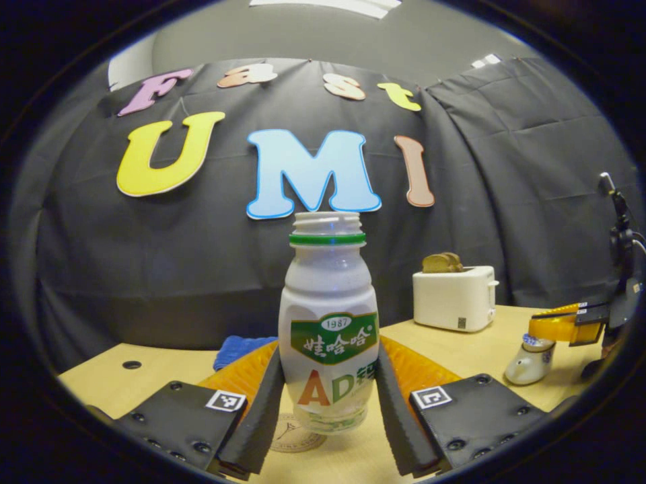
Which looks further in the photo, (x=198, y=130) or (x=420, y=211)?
(x=420, y=211)

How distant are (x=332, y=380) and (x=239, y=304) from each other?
0.428 meters

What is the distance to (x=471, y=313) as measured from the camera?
0.383 m

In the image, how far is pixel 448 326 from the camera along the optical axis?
436 mm

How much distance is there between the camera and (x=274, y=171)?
21.02 inches

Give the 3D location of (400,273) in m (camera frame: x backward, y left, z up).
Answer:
(-0.611, -0.233, -0.106)

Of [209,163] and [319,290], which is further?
[209,163]

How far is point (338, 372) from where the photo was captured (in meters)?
0.089

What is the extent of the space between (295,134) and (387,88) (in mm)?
750

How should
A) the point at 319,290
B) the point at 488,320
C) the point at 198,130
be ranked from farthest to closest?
the point at 198,130 > the point at 488,320 > the point at 319,290

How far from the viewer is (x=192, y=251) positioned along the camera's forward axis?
0.439 metres

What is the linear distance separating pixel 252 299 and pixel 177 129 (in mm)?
616

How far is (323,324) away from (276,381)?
0.047m

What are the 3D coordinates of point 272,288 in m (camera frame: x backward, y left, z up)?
(-0.488, 0.119, -0.123)

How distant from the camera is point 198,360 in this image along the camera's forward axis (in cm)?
35.9

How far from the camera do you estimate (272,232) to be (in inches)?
20.03

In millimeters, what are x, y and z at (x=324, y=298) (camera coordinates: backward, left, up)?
(-91, 0, -28)

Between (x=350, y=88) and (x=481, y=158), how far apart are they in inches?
27.93

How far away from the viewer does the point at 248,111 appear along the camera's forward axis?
1.800 ft

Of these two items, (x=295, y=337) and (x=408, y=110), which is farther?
(x=408, y=110)

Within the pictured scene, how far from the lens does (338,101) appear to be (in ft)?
2.222

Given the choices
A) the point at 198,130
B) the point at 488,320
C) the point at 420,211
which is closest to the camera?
the point at 488,320

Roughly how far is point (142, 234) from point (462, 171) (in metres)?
1.199
